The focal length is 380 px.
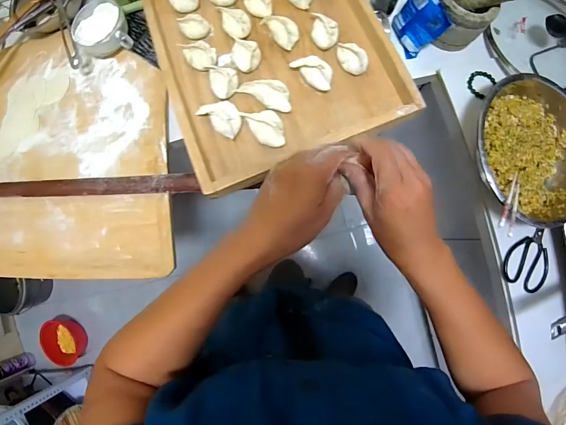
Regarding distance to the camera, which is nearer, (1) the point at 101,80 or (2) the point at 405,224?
(2) the point at 405,224

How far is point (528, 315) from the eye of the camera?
0.621 m

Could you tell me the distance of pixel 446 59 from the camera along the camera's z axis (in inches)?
25.96

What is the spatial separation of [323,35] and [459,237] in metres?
0.523

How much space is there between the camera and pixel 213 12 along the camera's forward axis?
51.7 cm

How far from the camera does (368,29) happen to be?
0.510 m

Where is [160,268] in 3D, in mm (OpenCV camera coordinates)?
(-214, 100, 633)

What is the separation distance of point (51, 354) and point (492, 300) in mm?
1553

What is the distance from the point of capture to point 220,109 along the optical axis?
48.3 cm

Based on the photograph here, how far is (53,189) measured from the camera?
0.620 m

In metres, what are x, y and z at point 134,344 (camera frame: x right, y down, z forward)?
(-0.144, 0.131, 0.332)

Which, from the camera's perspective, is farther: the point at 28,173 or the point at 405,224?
the point at 28,173

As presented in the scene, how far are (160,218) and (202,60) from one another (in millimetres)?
278

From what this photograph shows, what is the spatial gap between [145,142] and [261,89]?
26.8 cm

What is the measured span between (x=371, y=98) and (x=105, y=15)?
51.4 centimetres

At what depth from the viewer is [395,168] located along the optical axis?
318 millimetres

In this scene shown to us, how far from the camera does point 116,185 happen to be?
60.4 centimetres

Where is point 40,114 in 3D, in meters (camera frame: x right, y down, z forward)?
(-0.503, -0.182, 0.642)

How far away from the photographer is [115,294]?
4.970ft

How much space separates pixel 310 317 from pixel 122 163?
42.7 centimetres
